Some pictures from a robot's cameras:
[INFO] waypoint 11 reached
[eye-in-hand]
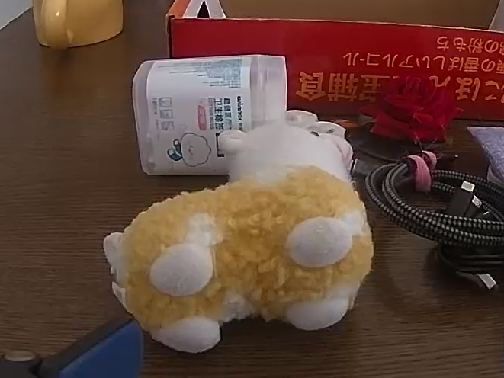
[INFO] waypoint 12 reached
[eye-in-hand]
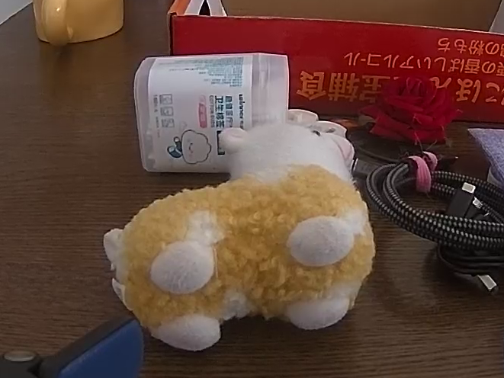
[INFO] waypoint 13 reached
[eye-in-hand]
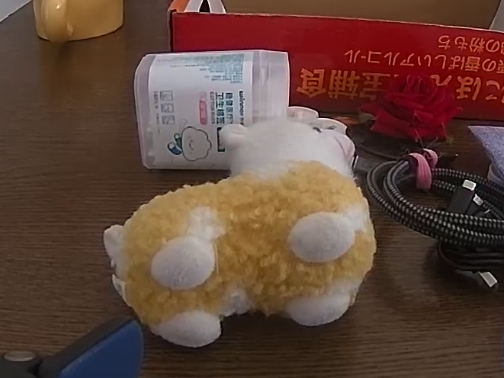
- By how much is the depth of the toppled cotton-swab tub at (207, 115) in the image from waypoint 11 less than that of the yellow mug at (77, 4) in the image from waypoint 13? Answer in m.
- 0.197 m
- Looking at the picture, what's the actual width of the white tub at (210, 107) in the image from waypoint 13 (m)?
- 0.083 m
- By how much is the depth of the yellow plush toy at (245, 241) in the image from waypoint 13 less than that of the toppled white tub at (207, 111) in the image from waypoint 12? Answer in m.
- 0.093 m
